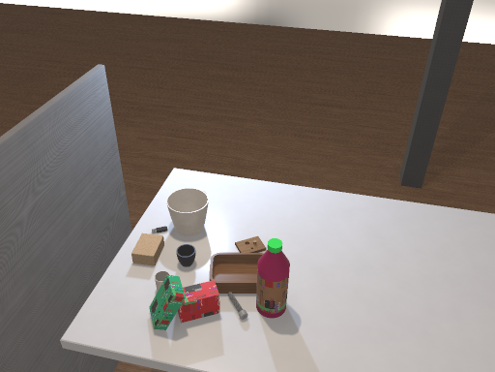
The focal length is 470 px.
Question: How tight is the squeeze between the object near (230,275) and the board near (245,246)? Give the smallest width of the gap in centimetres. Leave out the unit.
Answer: 2

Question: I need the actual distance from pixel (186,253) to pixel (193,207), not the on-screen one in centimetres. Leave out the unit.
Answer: 16

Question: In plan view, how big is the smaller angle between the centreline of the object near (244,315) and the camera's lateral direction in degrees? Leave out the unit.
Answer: 62

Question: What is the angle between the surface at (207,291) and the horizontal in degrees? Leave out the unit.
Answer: 1

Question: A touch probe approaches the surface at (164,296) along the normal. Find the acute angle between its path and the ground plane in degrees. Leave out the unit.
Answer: 29

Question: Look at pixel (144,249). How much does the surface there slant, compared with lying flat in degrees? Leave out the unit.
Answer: 1

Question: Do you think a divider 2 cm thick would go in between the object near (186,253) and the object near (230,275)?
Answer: yes

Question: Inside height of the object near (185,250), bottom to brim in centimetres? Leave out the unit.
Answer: 4

